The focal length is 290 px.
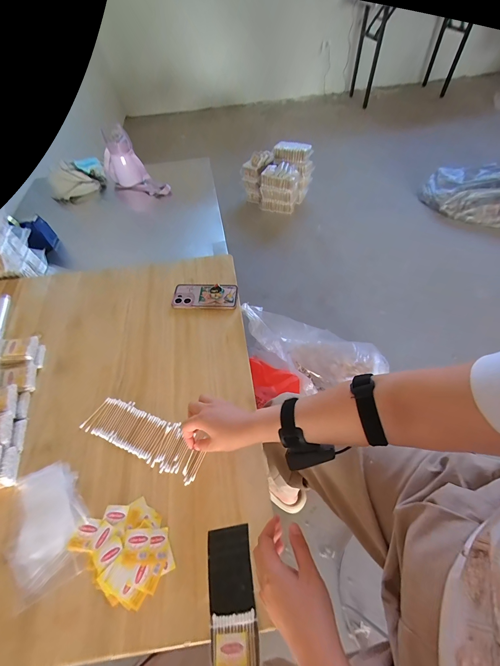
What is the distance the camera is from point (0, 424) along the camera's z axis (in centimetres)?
50.3

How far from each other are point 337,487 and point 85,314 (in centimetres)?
66.1

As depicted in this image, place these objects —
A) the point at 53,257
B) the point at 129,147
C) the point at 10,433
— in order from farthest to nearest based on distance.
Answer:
the point at 129,147
the point at 53,257
the point at 10,433

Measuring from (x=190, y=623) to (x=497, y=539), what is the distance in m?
0.405

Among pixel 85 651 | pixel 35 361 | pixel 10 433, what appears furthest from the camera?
pixel 35 361

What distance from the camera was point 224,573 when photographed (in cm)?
42.1

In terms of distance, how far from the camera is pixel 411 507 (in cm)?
38.9

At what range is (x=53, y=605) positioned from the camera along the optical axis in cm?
40.3

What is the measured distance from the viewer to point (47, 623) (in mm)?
392

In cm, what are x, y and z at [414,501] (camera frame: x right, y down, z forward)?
(22.3, 22.9, 38.7)

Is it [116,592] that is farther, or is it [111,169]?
[111,169]

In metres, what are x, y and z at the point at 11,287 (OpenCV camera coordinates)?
(-0.632, -0.120, 0.757)

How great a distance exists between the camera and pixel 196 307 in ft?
2.303

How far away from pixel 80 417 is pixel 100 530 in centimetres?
20.4

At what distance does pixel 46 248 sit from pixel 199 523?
92.3 centimetres

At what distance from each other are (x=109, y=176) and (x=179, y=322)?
87.7 cm

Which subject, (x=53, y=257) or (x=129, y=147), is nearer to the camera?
(x=53, y=257)

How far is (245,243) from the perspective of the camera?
6.570ft

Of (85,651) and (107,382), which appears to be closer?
(85,651)

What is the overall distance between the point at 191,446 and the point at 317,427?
0.775ft

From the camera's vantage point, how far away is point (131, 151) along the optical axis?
3.503 ft

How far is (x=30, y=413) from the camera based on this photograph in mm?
558

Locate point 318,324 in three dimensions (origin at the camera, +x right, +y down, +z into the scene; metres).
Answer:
(0.528, -0.070, 2.212)
